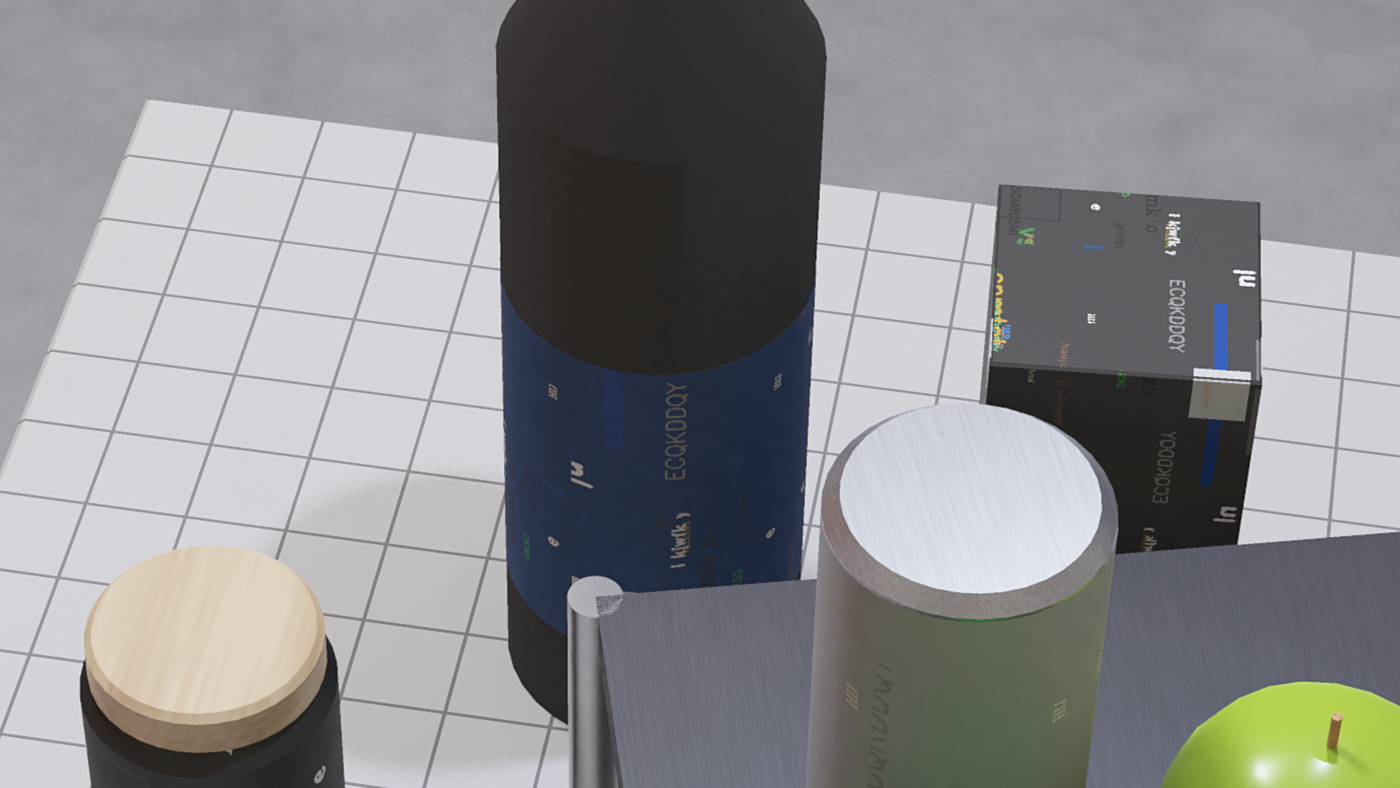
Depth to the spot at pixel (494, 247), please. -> Approximately 1.437 m
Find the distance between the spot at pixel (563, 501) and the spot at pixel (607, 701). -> Approximately 0.144 m
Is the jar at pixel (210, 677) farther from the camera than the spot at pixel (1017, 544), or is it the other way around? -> The jar at pixel (210, 677)
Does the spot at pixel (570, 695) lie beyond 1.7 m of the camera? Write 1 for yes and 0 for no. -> 0
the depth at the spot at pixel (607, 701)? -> Approximately 1.088 m
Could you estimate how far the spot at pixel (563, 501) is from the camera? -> Approximately 1.223 m
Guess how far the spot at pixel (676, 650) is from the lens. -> Approximately 1.089 m
